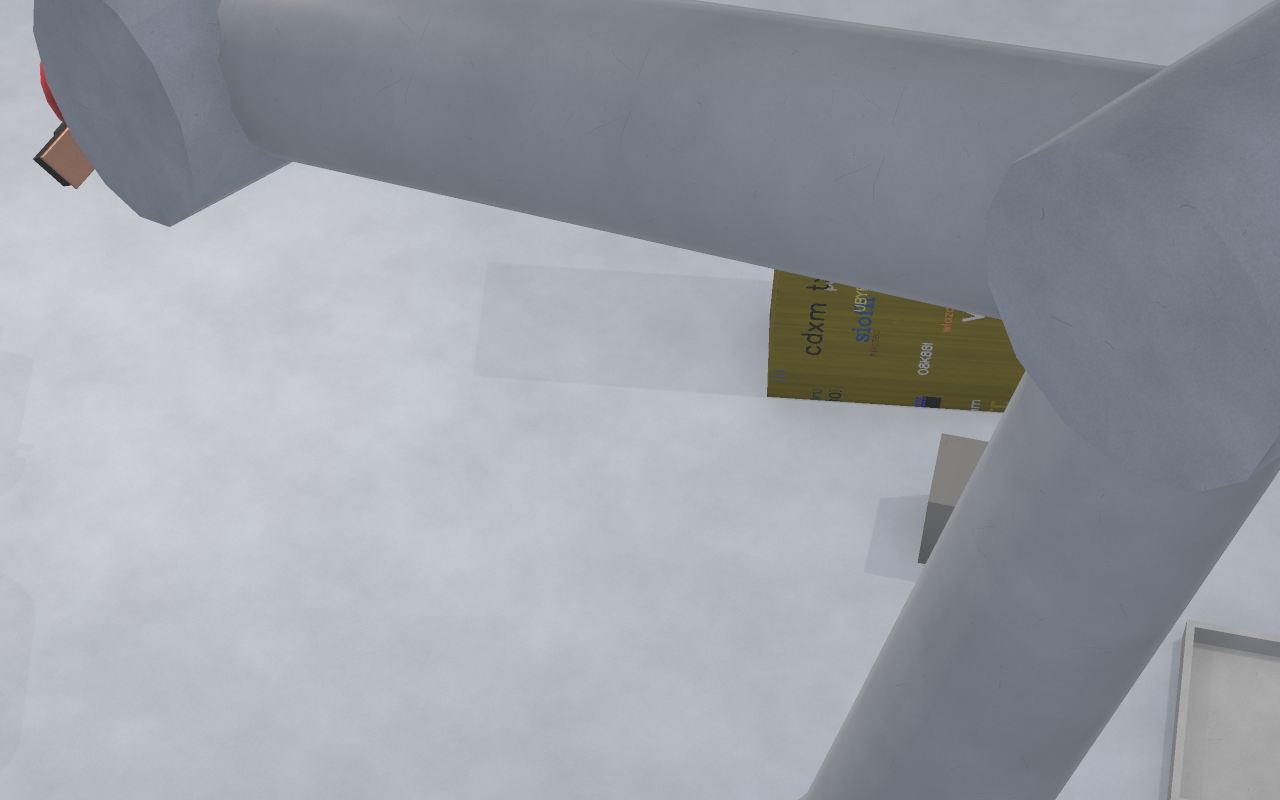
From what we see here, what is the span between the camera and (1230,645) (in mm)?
1449

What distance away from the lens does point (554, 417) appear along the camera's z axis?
1.544 m

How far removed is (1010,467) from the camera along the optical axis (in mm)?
893

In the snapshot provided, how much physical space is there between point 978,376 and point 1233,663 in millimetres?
208

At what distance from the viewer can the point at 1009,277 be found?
0.810 metres

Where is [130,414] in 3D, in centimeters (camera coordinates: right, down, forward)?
(-27.1, 0.8, 153.4)

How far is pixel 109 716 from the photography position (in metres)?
1.399

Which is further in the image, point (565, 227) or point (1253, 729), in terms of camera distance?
point (565, 227)

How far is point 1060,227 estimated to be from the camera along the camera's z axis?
2.564 ft

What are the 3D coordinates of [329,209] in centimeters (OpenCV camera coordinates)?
(-17.7, -10.9, 164.7)

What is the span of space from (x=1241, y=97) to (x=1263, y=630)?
743mm

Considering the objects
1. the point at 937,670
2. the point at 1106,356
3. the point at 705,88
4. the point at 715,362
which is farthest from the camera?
the point at 715,362

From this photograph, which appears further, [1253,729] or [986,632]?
[1253,729]

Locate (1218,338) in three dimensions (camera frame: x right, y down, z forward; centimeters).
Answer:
(15.1, -1.6, 75.3)

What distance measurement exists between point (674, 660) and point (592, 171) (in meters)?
0.536

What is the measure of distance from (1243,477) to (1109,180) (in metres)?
0.089

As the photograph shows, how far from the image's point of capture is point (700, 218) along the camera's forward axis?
0.916 meters

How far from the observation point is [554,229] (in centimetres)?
164.3

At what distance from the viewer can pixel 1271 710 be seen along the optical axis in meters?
1.425

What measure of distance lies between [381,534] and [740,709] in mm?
211

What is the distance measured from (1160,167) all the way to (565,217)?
289 mm

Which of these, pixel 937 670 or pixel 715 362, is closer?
pixel 937 670

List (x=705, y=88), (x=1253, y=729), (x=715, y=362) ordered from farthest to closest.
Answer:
1. (x=715, y=362)
2. (x=1253, y=729)
3. (x=705, y=88)
